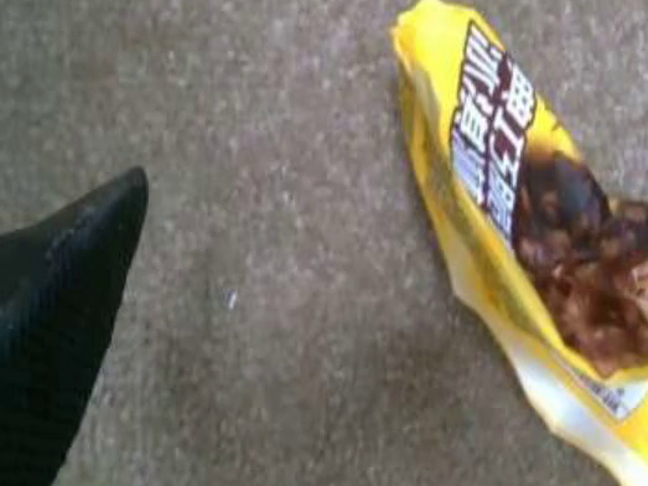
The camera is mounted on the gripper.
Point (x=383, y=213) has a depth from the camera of 18.0 cm.
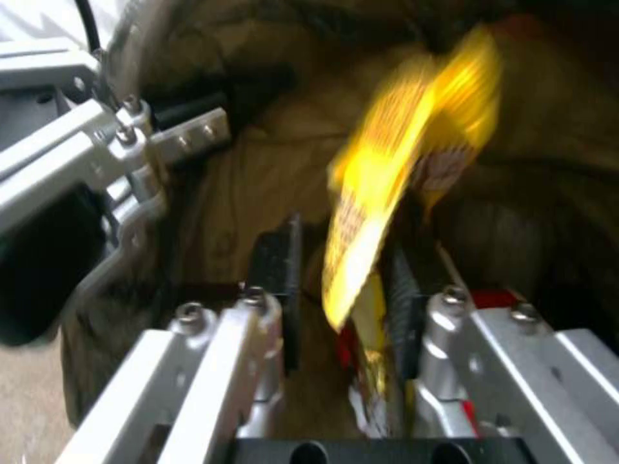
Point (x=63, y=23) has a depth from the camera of 34.2 cm.
